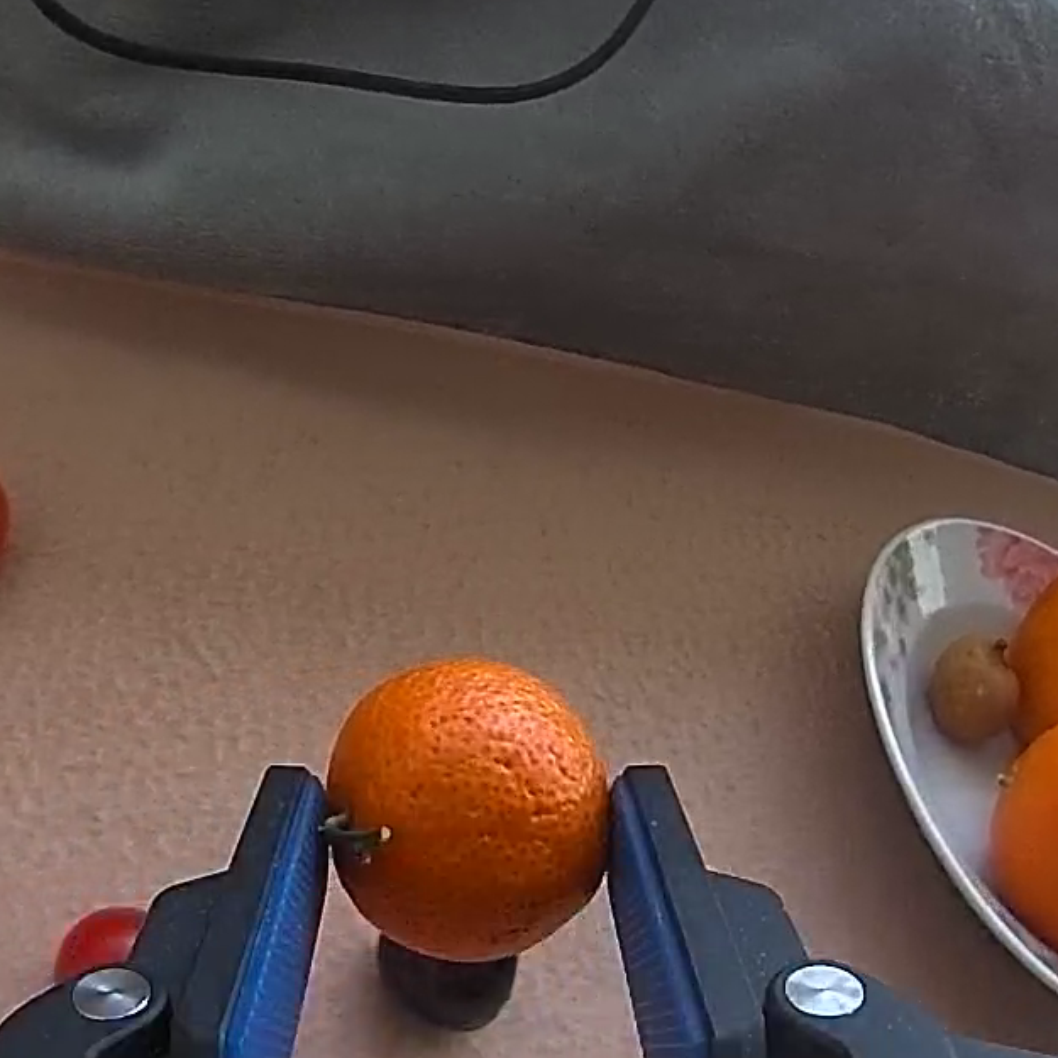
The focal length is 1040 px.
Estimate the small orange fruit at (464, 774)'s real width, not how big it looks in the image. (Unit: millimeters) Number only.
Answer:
30
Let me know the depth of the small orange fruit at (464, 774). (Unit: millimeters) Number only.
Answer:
109
